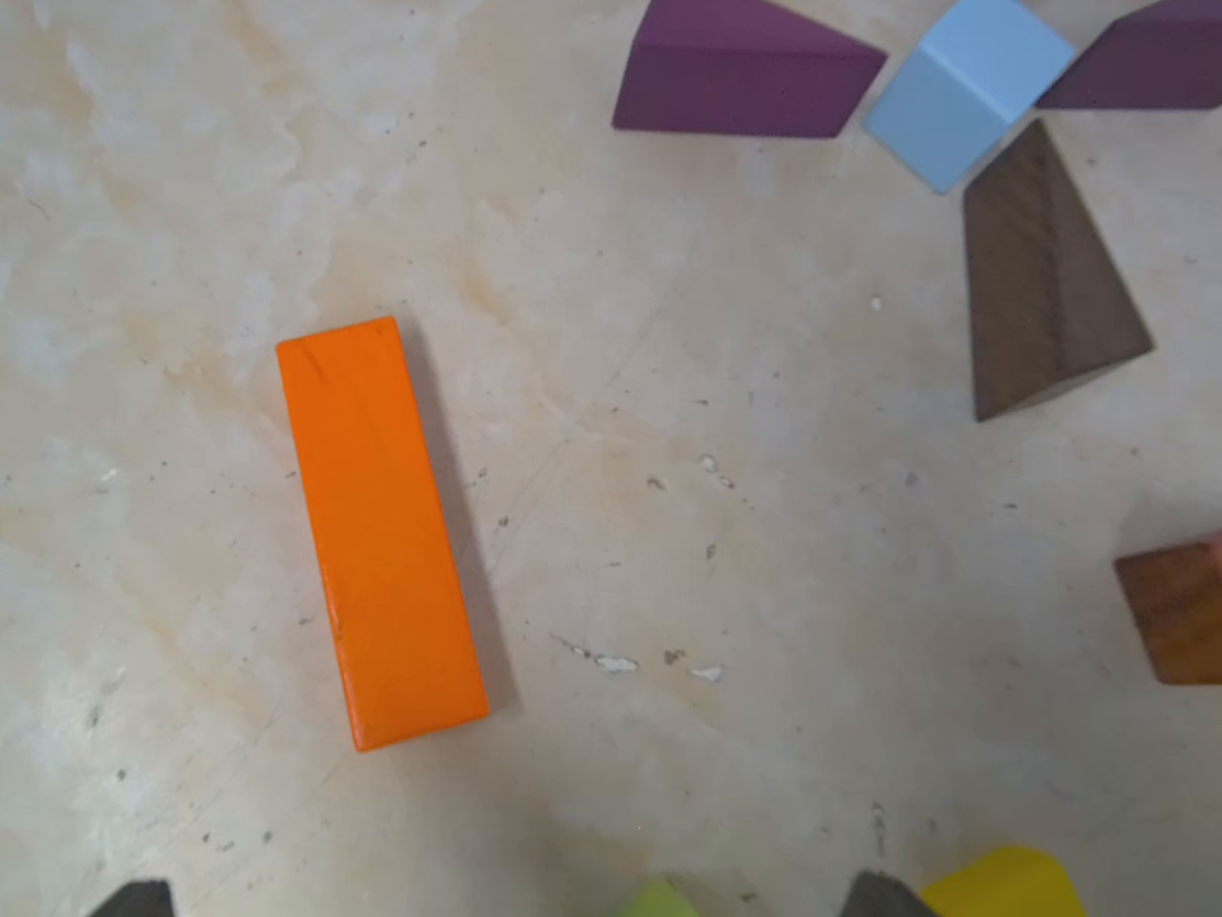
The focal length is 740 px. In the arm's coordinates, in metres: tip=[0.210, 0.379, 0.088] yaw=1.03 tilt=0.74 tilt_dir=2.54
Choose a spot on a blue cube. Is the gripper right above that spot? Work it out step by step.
Blue cube: at (987, 57)
Spot straight below the gripper: (505, 816)
Offset right in the picture ~ 0.115 m
Offset up in the picture ~ 0.165 m
Picture right, in the arm's axes = (cos(yaw), sin(yaw)) = (cos(1.03), sin(1.03)) = (0.515, 0.857)
Picture up, in the arm's axes = (-sin(yaw), cos(yaw)) = (-0.857, 0.515)
Move = offset right * picture right + offset up * picture up = 0.115 * (0.515, 0.857) + 0.165 * (-0.857, 0.515) = (-0.082, 0.184) m
New position = tip + move = (0.210, 0.379) + (-0.082, 0.184) = (0.128, 0.563) m
Length of the move = sqrt((-0.082)**2 + 0.184**2) = 0.201 m
Lined up (within 0.02 m)? 0.201 >= 0.02, so no
